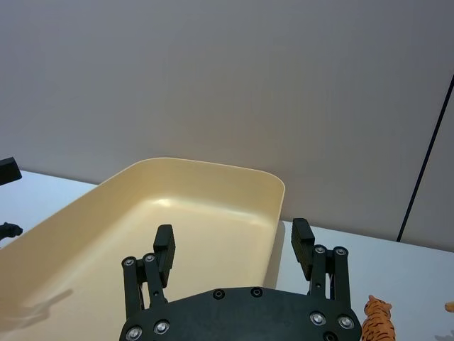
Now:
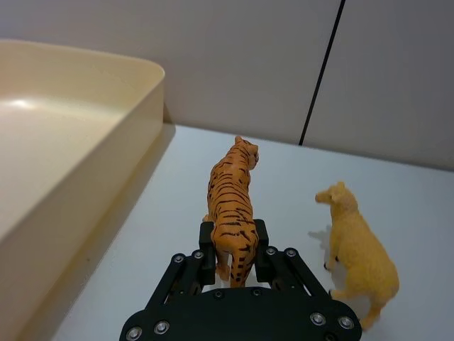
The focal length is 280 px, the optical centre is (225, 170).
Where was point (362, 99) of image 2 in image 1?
out of view
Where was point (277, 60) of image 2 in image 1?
[378, 173]
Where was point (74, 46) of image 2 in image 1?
[207, 160]
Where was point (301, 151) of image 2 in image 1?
[402, 248]
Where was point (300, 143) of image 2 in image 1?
[398, 239]
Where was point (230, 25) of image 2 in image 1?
[338, 148]
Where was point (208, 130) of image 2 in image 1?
[312, 225]
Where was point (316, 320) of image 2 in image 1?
on the gripper
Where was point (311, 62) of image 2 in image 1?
[410, 174]
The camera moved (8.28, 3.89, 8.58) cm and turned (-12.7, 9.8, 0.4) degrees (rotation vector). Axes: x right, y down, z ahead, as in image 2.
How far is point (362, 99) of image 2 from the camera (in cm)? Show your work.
Same point in image 1: out of view, so can't triangulate
Depth by eye: about 31.9 cm
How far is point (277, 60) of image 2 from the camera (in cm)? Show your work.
Same point in image 1: (378, 173)
Lens distortion: small
With the camera's turn undone = (378, 173) rotated by (12.7, -9.8, -0.4) degrees = (323, 111)
Disparity in y = 111 - 60 = 51 px
Pixels from centre = 111 - 170 = -59 px
Depth = (focal length * move down - pixels from centre * move ahead) / disparity = (280 * 3.89 - (-59) * 8.58) / 51 = (1089.2 - (-506.22)) / 51 = 1595.42 / 51 = 31.3 cm
